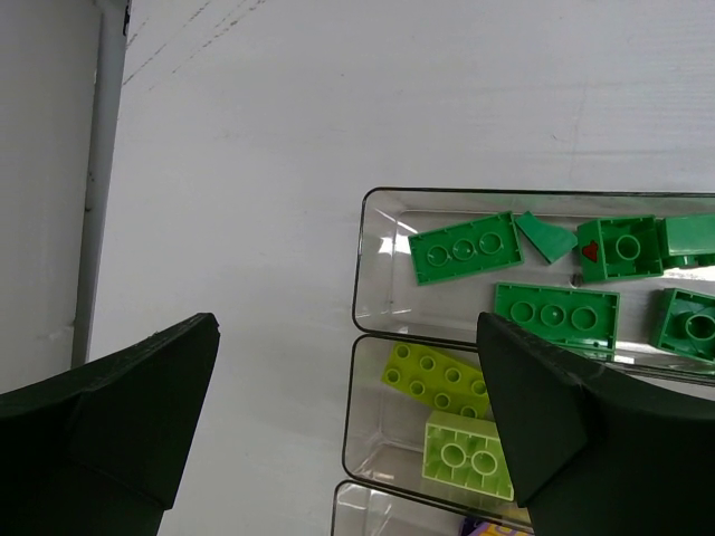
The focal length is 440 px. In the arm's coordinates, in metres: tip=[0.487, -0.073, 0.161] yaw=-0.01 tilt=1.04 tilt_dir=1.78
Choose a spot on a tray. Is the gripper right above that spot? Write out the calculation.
Tray: at (438, 312)
Spot straight below the gripper: (427, 321)
Offset right in the picture ≈ 0.007 m
Offset up in the picture ≈ 0.006 m
Picture right, in the arm's axes = (cos(yaw), sin(yaw)) = (cos(-0.01), sin(-0.01)) = (1.000, -0.010)
Picture up, in the arm's axes = (-sin(yaw), cos(yaw)) = (0.010, 1.000)
Move = offset right · picture right + offset up · picture up = 0.007 · (1.000, -0.010) + 0.006 · (0.010, 1.000) = (0.007, 0.006) m
New position = tip + move = (0.487, -0.073) + (0.007, 0.006) = (0.494, -0.067) m
Length of the move = √(0.007² + 0.006²) = 0.009 m
Lined up (within 0.02 m)? 0.009 < 0.02, so yes
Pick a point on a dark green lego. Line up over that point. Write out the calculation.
Dark green lego: at (483, 245)
Spot straight below the gripper: (427, 321)
Offset right in the picture ≈ 0.037 m
Offset up in the picture ≈ 0.044 m
Picture right, in the arm's axes = (cos(yaw), sin(yaw)) = (cos(-0.01), sin(-0.01)) = (1.000, -0.010)
Picture up, in the arm's axes = (-sin(yaw), cos(yaw)) = (0.010, 1.000)
Move = offset right · picture right + offset up · picture up = 0.037 · (1.000, -0.010) + 0.044 · (0.010, 1.000) = (0.037, 0.044) m
New position = tip + move = (0.487, -0.073) + (0.037, 0.044) = (0.524, -0.029) m
Length of the move = √(0.037² + 0.044²) = 0.057 m
Lined up before moving (within 0.02 m)? 0.057 ≥ 0.02, so no
